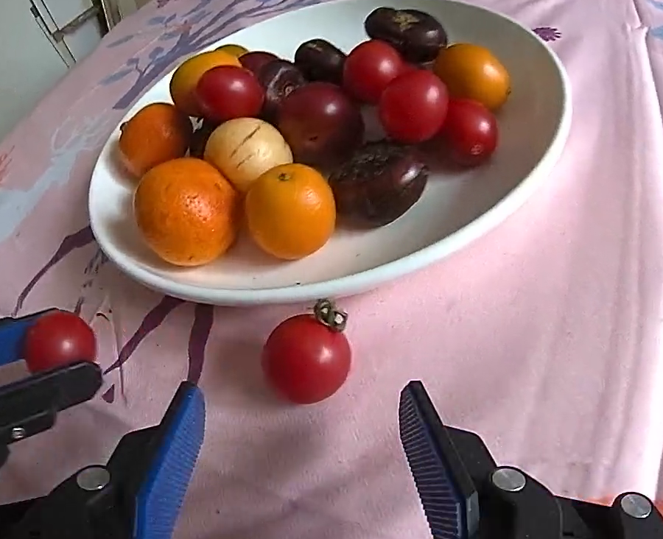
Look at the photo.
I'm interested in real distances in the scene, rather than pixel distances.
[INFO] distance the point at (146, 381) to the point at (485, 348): 13.7 cm
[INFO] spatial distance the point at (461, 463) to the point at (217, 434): 10.2 cm
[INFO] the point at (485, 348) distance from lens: 15.1 cm
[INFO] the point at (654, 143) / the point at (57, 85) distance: 61.9 cm
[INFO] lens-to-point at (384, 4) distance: 28.0 cm
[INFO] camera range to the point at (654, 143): 18.5 cm
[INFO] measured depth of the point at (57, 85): 47.4 cm
